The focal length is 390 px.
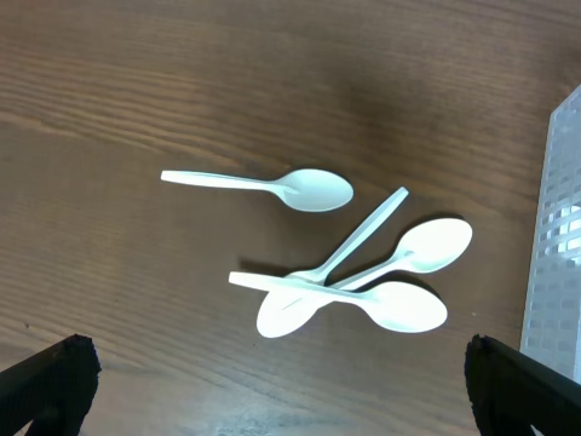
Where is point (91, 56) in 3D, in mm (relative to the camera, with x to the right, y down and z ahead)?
(-198, -161, 382)

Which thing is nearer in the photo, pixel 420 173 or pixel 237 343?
pixel 237 343

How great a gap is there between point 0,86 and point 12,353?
0.257m

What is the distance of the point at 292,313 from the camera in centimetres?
30.8

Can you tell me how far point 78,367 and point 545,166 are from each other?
0.367 m

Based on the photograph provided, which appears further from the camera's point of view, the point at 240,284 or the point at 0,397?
the point at 240,284

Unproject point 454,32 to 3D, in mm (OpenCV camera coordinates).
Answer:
(154, -175, 374)

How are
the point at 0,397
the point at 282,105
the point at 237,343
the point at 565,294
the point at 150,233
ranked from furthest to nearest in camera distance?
the point at 282,105, the point at 150,233, the point at 237,343, the point at 565,294, the point at 0,397

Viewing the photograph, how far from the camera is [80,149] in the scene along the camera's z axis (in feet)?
1.174

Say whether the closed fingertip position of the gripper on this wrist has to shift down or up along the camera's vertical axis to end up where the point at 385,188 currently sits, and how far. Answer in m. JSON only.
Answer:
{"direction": "up", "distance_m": 0.059}

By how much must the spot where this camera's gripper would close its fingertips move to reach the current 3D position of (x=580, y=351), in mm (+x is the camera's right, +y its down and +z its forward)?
(158, 37, 117)

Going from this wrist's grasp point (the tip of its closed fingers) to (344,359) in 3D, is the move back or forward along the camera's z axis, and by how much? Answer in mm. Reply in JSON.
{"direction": "forward", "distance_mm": 213}

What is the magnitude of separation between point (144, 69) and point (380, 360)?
33.8 cm

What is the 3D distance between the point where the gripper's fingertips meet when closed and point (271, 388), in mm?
232

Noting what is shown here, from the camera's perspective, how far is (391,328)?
12.20 inches

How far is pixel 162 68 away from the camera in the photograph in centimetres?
37.5

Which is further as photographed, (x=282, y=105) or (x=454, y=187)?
(x=282, y=105)

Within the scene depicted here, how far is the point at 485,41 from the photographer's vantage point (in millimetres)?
371

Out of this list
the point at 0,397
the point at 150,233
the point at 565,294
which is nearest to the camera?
the point at 0,397

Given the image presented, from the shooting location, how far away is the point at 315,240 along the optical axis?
13.02 inches

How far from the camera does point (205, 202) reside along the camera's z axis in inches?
13.45

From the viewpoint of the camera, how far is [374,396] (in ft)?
0.988

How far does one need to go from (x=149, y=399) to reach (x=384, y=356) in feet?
0.616

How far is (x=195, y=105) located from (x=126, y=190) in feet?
0.330

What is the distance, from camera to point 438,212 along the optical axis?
333 mm

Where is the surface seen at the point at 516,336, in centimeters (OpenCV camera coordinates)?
(17.5, 9.1, 30.8)

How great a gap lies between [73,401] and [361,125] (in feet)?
1.040
